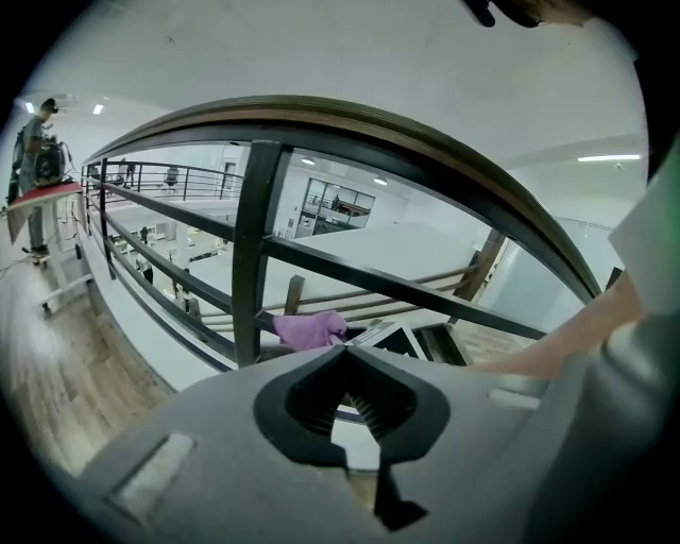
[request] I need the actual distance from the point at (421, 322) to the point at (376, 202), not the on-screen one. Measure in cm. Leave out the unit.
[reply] 615.7
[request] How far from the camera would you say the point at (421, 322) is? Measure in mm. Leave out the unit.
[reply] 1769
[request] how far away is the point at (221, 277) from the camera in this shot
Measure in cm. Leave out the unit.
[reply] 214.8
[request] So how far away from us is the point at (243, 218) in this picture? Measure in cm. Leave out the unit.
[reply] 25.0
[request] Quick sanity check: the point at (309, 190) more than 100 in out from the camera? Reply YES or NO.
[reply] YES.
